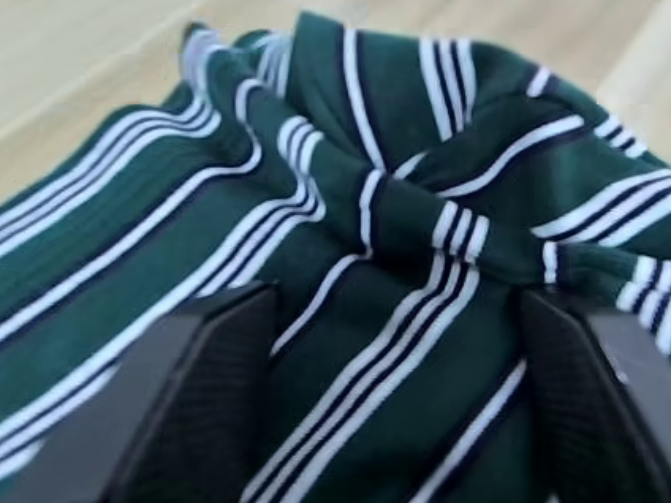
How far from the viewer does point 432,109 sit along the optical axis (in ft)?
0.41

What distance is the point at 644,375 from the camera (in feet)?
0.20

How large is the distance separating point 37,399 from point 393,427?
0.07 metres

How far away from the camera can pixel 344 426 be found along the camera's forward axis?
0.292 feet

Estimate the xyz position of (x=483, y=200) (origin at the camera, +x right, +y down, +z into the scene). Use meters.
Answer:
(0.035, -0.012, 0.113)

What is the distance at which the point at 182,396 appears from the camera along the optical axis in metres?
0.06

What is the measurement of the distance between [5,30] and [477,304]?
7.97 inches

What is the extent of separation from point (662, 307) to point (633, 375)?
35mm

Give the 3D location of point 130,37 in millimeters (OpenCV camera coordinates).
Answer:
(-75, -79, 180)

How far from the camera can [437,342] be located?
9.5 cm

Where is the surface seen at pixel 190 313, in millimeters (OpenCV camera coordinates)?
(-23, 10, 76)

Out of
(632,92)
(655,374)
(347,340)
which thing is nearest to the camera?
(655,374)

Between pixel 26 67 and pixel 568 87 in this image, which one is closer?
pixel 568 87

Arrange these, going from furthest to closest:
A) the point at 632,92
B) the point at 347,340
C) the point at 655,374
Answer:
the point at 632,92, the point at 347,340, the point at 655,374

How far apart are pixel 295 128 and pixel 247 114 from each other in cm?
1.4

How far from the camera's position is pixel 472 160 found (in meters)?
0.12

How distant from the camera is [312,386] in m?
0.10

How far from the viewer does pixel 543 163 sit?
0.351ft

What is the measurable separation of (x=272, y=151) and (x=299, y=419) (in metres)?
0.07

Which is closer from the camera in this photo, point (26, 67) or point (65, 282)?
point (65, 282)

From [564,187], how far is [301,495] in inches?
3.27

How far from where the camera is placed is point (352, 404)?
91 mm

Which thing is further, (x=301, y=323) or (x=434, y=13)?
(x=434, y=13)
